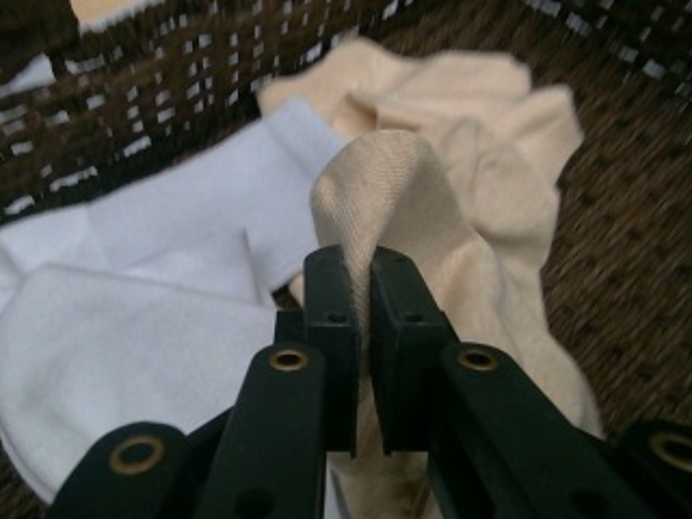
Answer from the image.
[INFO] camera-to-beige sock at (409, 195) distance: 10.8 cm
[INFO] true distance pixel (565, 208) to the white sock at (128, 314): 17.8 cm
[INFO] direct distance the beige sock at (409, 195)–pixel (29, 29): 12.4 cm
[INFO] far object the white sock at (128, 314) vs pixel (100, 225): Pixel (100, 225)
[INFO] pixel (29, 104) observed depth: 14.4 cm
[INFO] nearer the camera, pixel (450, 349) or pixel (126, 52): Pixel (450, 349)
